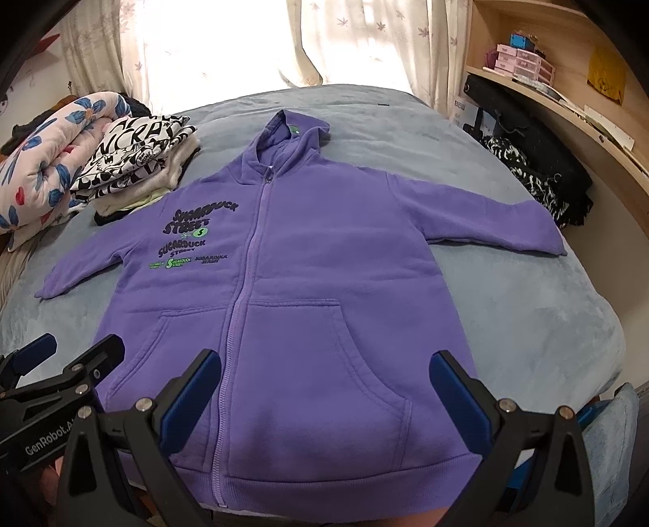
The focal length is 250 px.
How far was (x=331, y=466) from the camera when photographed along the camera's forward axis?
0.532ft

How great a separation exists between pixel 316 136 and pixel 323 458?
22.74 inches

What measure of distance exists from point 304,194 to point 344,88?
0.914 metres

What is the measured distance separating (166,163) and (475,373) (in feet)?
2.223

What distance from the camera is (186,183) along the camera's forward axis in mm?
494

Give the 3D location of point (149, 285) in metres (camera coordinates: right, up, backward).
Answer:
(-0.263, -0.009, -0.304)

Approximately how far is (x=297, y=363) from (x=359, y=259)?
0.511 ft

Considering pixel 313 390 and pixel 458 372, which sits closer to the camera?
pixel 458 372

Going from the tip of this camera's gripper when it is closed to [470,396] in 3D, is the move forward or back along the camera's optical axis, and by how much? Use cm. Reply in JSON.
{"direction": "back", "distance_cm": 5.8}

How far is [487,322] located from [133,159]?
0.695 metres

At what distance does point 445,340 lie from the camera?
9.31 inches

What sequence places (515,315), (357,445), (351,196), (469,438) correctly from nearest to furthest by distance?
1. (469,438)
2. (357,445)
3. (515,315)
4. (351,196)

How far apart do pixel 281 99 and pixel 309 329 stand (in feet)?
3.345

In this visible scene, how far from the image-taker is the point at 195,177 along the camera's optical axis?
1.652 ft

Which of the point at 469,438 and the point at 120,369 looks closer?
the point at 469,438

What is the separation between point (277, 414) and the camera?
7.66 inches

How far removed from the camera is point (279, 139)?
563 mm

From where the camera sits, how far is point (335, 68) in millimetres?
935

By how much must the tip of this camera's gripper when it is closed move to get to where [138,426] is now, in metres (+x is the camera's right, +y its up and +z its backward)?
(-0.060, -0.010, 0.078)

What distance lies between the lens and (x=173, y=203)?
0.425 m

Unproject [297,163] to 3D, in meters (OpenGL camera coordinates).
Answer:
(-0.056, 0.235, -0.464)

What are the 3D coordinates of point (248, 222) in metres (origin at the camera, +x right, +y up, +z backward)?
(-0.124, 0.091, -0.378)

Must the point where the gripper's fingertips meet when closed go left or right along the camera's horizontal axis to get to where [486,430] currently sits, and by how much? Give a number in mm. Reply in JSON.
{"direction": "right", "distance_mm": 50}

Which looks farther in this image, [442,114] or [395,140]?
[442,114]

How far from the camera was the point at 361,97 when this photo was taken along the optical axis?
0.824 meters

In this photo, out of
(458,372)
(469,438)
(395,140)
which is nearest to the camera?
(469,438)

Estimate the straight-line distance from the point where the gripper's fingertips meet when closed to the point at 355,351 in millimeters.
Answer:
122
